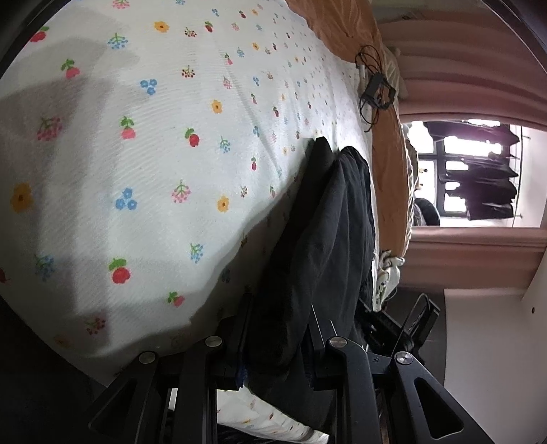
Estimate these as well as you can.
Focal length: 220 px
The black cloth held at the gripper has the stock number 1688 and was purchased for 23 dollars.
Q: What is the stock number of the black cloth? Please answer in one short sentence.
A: The stock number of the black cloth is 1688.
Q: Measure how much further back point (311, 64) is relative to point (179, 121).
A: By about 15.6 centimetres.
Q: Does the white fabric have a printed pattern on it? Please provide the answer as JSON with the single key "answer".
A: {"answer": "yes"}
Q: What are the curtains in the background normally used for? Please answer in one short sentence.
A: Curtains are normally used to cover a window in order to block light and provide privacy.
Q: Distance of point (311, 64) relative to the bed at (137, 143)?
A: It's about 26.2 centimetres.
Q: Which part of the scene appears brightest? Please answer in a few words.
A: The window area in the background.
Q: From where the camera sits, does the bed at (137, 143) lie nearer than point (209, 83)? Answer yes or no.
A: Yes.
